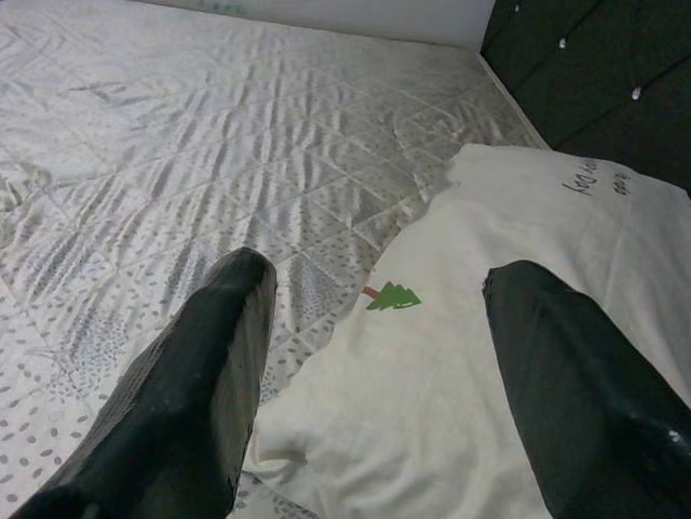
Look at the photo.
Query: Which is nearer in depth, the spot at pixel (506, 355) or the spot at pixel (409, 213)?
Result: The spot at pixel (506, 355).
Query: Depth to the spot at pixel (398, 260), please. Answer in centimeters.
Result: 44 cm.
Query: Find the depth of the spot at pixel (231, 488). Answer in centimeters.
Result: 7 cm.
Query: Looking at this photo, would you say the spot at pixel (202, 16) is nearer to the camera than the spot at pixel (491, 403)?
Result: No.
